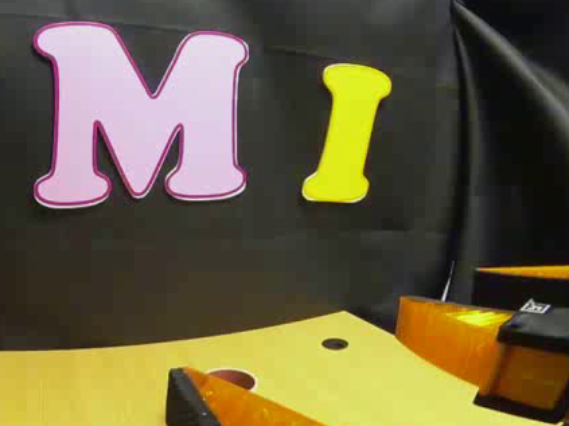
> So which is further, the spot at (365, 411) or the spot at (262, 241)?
spot at (262, 241)
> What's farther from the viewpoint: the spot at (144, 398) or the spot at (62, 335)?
spot at (62, 335)
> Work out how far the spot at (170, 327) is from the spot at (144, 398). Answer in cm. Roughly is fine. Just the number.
22
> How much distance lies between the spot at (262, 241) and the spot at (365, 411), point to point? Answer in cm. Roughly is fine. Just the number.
40
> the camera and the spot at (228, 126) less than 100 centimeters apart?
yes
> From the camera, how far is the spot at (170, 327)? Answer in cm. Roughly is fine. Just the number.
78
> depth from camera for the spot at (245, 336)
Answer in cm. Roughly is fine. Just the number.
86
